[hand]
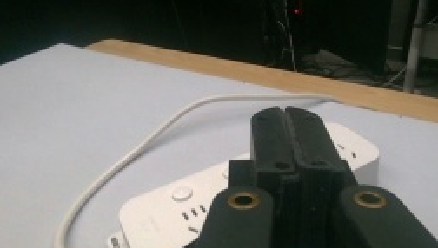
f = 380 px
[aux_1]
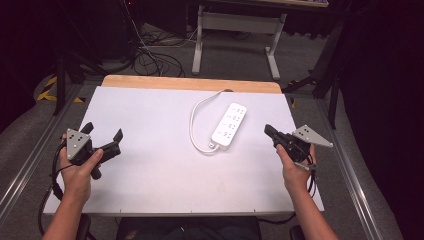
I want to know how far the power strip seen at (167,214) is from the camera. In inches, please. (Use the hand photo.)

Approximately 10.2 inches.

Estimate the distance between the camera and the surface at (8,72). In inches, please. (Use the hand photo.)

Approximately 23.8 inches.

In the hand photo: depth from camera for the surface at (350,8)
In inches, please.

Approximately 73.1 inches.

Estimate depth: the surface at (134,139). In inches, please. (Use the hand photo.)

Approximately 15.8 inches.

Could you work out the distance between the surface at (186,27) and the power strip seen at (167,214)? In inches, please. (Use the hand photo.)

Approximately 57.1 inches.

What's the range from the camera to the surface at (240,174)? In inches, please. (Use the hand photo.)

Approximately 3.5 inches.

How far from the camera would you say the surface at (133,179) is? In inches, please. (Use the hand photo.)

Approximately 13.5 inches.

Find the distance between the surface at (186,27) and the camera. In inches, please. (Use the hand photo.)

Approximately 63.9 inches.

